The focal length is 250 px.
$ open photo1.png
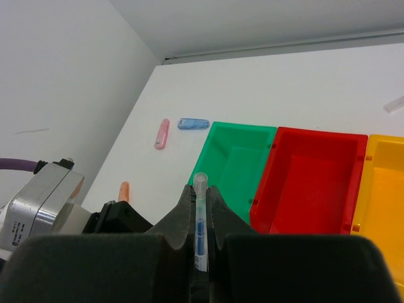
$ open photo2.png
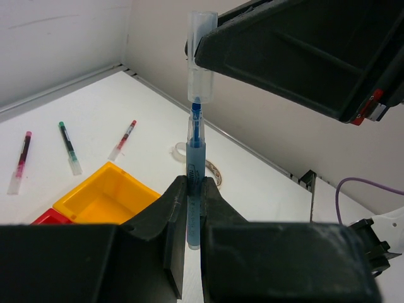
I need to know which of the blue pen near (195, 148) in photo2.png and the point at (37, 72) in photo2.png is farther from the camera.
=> The point at (37, 72) in photo2.png is deeper.
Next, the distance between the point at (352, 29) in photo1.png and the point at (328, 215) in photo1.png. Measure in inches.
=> Around 16.0 inches.
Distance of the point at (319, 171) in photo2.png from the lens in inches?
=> Approximately 31.4 inches.
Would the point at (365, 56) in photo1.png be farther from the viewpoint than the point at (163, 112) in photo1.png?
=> nope
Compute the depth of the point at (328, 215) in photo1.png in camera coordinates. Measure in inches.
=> Around 14.2 inches.
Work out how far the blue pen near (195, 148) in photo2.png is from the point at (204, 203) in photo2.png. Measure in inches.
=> My estimate is 1.5 inches.
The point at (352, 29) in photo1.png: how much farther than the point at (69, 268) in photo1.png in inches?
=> The point at (352, 29) in photo1.png is 19.1 inches farther back.
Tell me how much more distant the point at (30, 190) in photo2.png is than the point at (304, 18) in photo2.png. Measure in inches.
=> Close to 12.5 inches.
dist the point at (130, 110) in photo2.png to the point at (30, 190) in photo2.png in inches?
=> Somewhere around 12.5 inches.
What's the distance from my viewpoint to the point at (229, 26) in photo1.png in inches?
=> About 25.3 inches from the camera.
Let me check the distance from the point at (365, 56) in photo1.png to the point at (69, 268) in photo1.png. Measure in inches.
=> Just about 22.0 inches.
